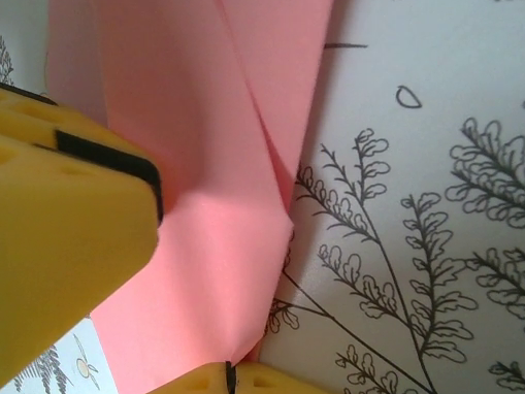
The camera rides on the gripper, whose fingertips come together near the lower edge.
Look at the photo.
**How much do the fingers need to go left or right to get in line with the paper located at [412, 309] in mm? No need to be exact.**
right by 29 millimeters

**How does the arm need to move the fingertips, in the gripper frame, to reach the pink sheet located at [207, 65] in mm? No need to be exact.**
left by 5 millimeters, up by 68 millimeters and forward by 16 millimeters

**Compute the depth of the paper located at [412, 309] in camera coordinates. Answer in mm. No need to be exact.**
65 millimeters

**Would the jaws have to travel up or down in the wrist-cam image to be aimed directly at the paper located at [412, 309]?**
up

